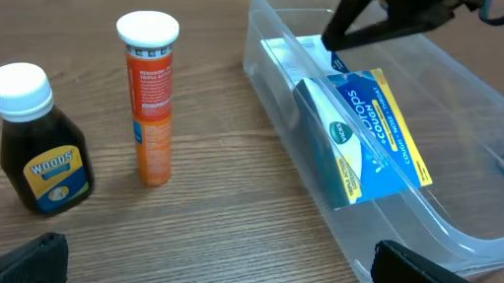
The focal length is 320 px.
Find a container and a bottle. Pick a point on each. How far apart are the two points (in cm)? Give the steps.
Container: at (462, 218), depth ~ 27.6 cm
Bottle: at (45, 163), depth ~ 19.9 cm
Gap in the image plane ~ 32.4 cm
Depth gap = 27.6 - 19.9 = 7.7 cm
Distance = sqrt(gap in the image plane**2 + depth gap**2) = sqrt(32.4**2 + 7.7**2) = 33.3 cm
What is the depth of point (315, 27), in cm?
37.2
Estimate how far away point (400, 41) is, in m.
0.311
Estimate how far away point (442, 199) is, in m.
0.288
